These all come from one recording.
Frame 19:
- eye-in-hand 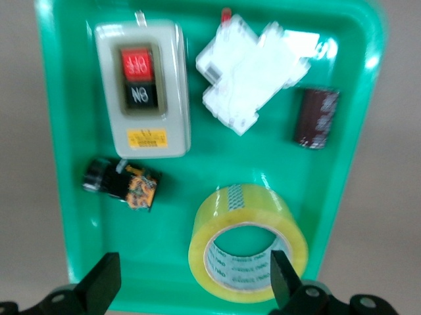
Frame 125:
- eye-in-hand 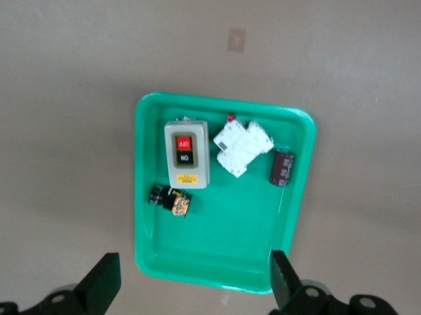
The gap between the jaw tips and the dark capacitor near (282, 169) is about 0.25 m.
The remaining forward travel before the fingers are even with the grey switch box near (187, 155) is 0.20 m.
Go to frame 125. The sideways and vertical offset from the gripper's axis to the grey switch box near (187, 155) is 0.03 m left and 0.05 m up.
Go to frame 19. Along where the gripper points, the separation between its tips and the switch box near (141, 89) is 0.03 m.
